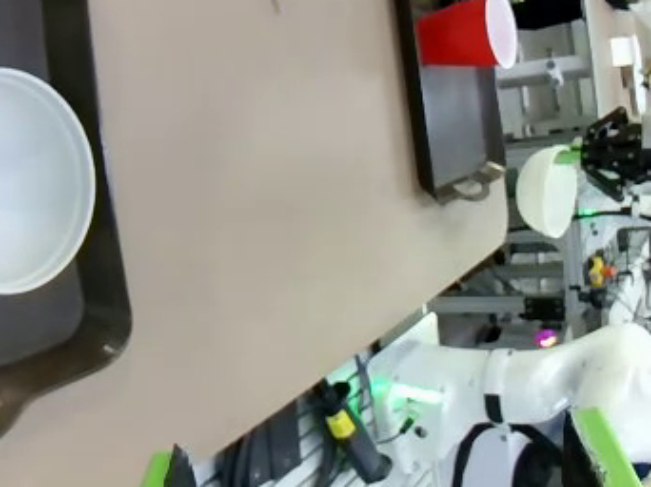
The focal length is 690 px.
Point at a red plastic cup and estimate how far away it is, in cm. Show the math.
Position in the image: (471, 31)
Edge pixels: (466, 0), (466, 65)
Size in the image = 65 - 0 = 65 px
Real size ≈ 7.9 cm
Distance = focal length × real size / size in the image = 690 × 7.9 / 65 = 83.9 cm
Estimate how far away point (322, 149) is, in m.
0.691
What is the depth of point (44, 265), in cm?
36.7
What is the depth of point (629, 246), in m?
2.833
